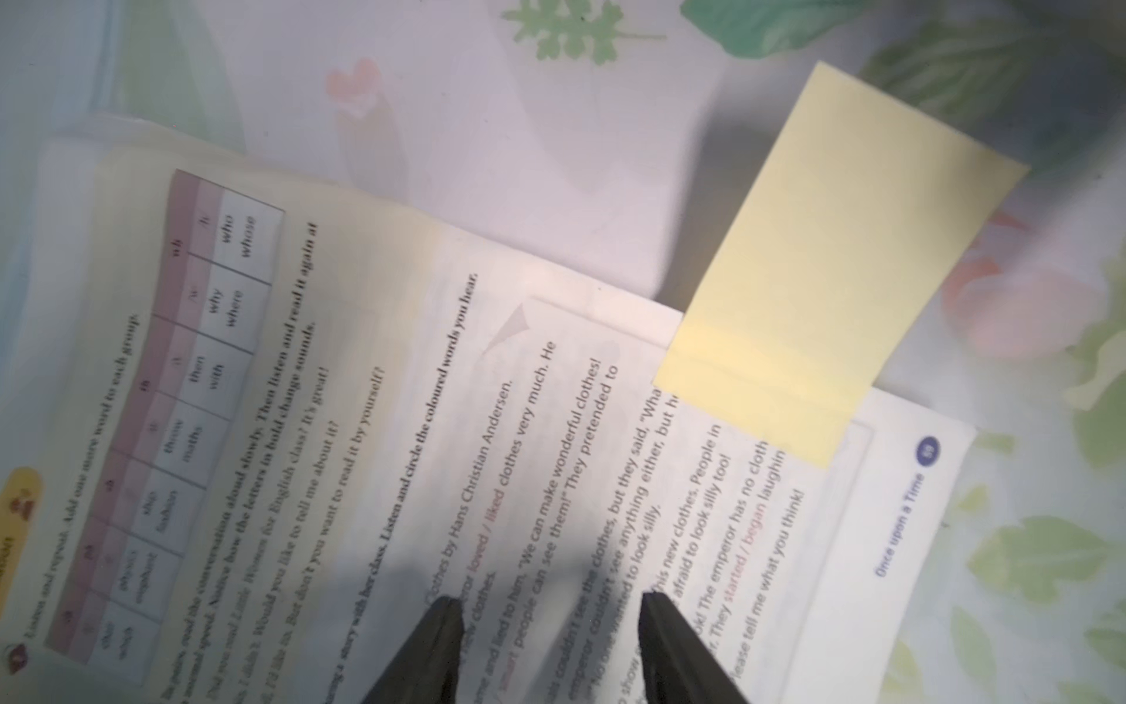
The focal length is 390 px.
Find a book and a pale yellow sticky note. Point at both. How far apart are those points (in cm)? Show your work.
Book: pixel (334, 416), depth ≈ 11.5 cm
Pale yellow sticky note: pixel (877, 192), depth ≈ 9.9 cm
Gap across the image ≈ 15.6 cm
Depth gap = 11.5 - 9.9 = 1.6 cm
Distance = √(gap across the image² + depth gap²) = √(15.6² + 1.6²) = 15.7 cm
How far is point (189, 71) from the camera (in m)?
0.12
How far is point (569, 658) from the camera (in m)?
0.11
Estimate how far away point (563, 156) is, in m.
0.12
